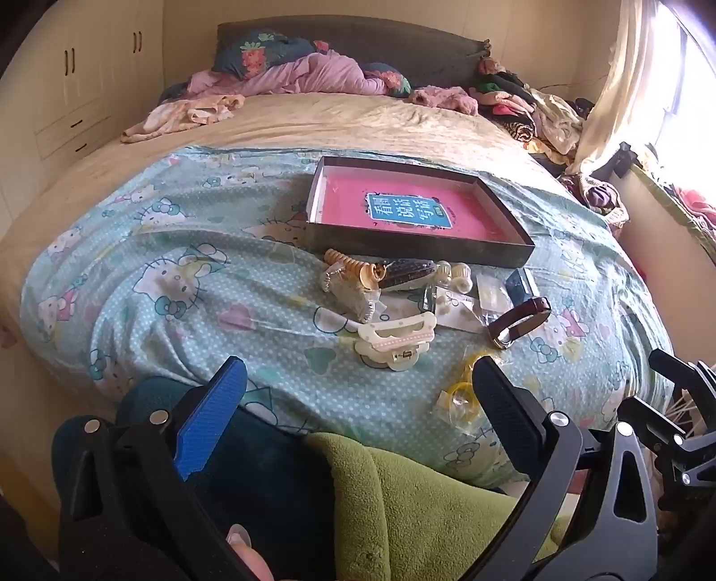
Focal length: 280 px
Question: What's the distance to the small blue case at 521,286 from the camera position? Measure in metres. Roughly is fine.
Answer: It's 0.30 m away.

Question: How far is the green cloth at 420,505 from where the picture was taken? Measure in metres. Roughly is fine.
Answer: About 0.14 m from the camera.

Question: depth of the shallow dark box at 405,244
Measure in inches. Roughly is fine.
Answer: It's about 12 in away.

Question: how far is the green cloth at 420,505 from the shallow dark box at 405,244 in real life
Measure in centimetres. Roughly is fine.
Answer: Estimated: 26 cm.

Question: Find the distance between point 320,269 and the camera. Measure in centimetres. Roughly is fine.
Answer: It's about 30 cm away.

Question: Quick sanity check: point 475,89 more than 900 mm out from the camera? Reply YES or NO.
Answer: YES

